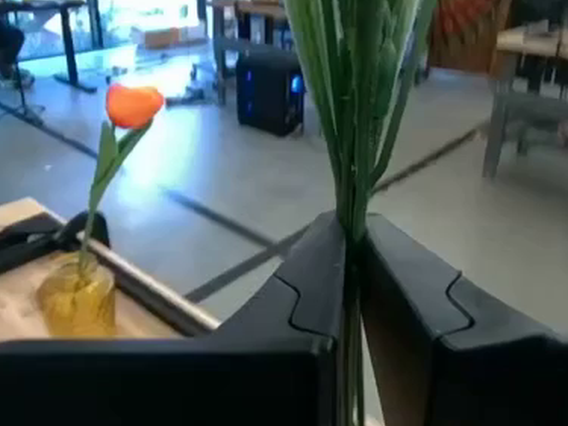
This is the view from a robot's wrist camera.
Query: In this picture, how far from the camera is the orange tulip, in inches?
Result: about 14.9 inches
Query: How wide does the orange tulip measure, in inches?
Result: about 1.5 inches
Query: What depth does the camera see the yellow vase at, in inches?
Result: about 18.9 inches
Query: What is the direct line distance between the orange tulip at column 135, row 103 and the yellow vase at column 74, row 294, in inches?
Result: about 8.9 inches
